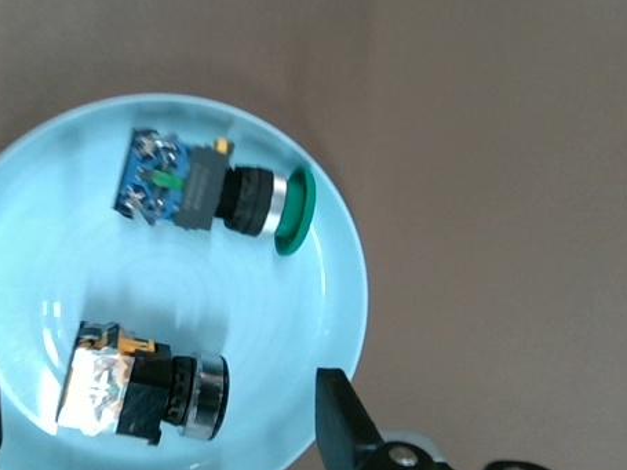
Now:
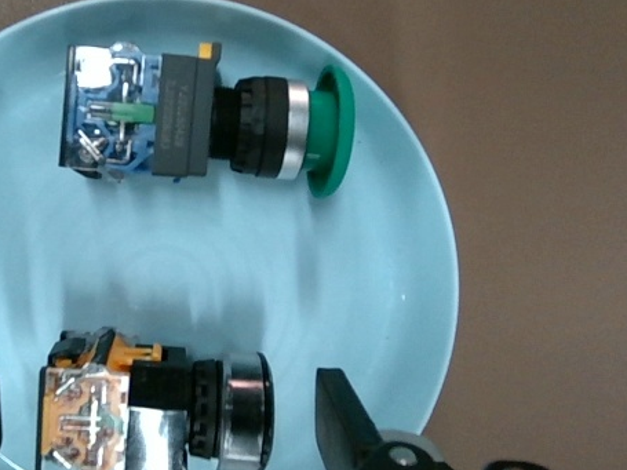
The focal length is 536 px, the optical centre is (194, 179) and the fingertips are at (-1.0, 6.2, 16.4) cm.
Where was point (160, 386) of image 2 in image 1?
[153, 369]
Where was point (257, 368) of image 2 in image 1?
[219, 367]
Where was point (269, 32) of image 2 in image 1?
[266, 136]
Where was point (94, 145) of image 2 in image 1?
[138, 199]
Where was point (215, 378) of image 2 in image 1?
[190, 369]
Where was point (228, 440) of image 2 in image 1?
[193, 413]
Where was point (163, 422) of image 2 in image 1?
[150, 395]
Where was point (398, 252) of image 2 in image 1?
[328, 299]
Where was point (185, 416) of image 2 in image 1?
[166, 393]
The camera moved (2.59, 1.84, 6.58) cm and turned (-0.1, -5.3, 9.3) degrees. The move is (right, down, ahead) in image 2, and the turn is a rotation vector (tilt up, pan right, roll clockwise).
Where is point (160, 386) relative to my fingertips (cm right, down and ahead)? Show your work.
Same point in image 1: (153, 369)
Lens distortion: small
Corrected for the turn = (153, 369) rotated by (0.1, 5.3, -9.3) degrees = (234, 368)
Shift in x = 234 − 160 = 74 px
Pixels from centre = 234 − 194 = 40 px
Depth = (focal length × move right − pixels from centre × move ahead) ÷ shift = (536 × 2.59 − 40 × 6.58) ÷ 74 = (1388.24 − 263.2) ÷ 74 = 1125.04 ÷ 74 = 15.2 cm
Right of the camera = (x − centre x) × depth ÷ focal length = (160 − 194) × 15.2 ÷ 536 = -1.0 cm
Down from the camera = (y − centre y) × depth ÷ focal length = (386 − 179) × 15.2 ÷ 536 = 5.9 cm
Offset = (right, down, depth) − fingertips = (-1.0, 5.9, 15.2) − (-1.0, 6.2, 16.4) = (0.0, -0.3, -1.2) cm
Between the fingers? yes
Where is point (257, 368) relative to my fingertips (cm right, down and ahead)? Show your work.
Same point in image 1: (219, 367)
Lens distortion: small
Corrected for the turn = (219, 367) rotated by (0.1, 5.3, -9.3) degrees = (299, 357)
Shift in x = 299 − 257 = 42 px
Pixels from centre = 299 − 194 = 105 px
Depth = (focal length × move right − pixels from centre × move ahead) ÷ shift = (536 × 2.59 − 105 × 6.58) ÷ 42 = (1388.24 − 690.9) ÷ 42 = 697.34 ÷ 42 = 16.6 cm
Right of the camera = (x − centre x) × depth ÷ focal length = (257 − 194) × 16.6 ÷ 536 = 2.0 cm
Down from the camera = (y − centre y) × depth ÷ focal length = (368 − 179) × 16.6 ÷ 536 = 5.9 cm
Offset = (right, down, depth) − fingertips = (2.0, 5.9, 16.6) − (-1.0, 6.2, 16.4) = (3.0, -0.3, 0.2) cm
Between the fingers? maybe
